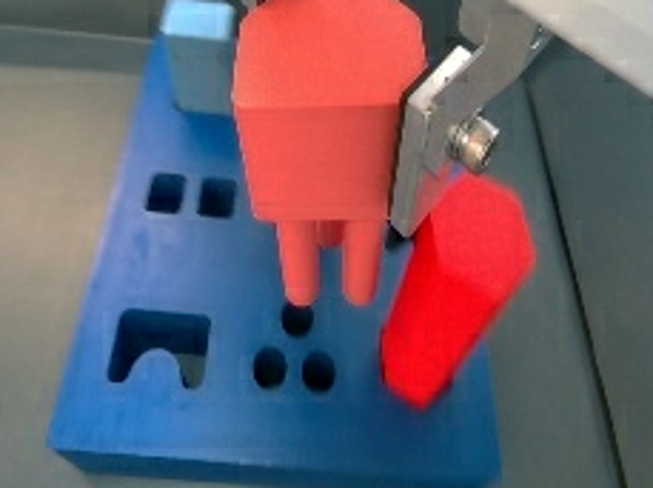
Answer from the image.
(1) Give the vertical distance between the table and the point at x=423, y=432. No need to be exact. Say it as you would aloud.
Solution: fifty millimetres
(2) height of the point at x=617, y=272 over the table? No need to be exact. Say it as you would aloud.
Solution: twenty-five millimetres
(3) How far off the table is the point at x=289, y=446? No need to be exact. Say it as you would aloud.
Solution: fifty millimetres
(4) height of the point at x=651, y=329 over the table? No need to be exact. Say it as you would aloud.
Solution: thirty-three millimetres
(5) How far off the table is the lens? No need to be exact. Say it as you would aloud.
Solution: two hundred eighty-six millimetres
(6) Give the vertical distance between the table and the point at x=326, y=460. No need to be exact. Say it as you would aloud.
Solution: fifty millimetres
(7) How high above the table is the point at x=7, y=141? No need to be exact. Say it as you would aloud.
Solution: zero millimetres
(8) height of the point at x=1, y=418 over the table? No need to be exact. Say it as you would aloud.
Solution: zero millimetres
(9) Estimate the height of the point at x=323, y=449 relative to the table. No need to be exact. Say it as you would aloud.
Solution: fifty millimetres
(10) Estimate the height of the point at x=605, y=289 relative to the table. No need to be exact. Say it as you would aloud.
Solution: eighteen millimetres
